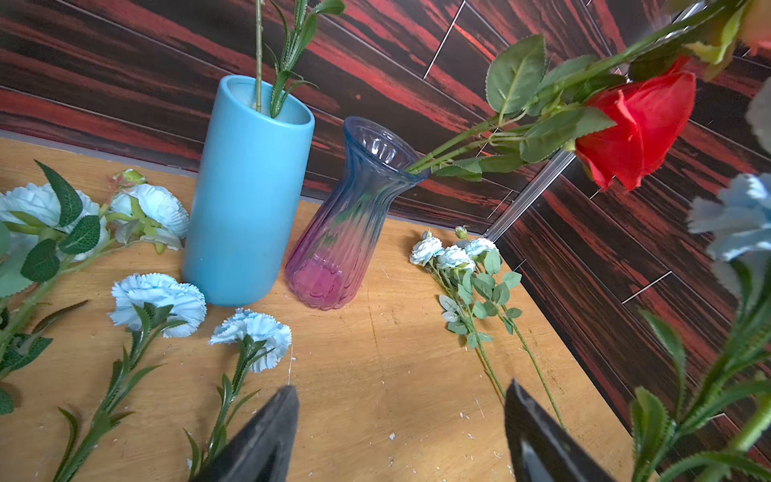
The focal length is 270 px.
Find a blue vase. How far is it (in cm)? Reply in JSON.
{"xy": [249, 187], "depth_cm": 22.4}
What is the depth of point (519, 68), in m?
0.168
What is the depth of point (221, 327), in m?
0.248
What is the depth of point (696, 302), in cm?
53.0
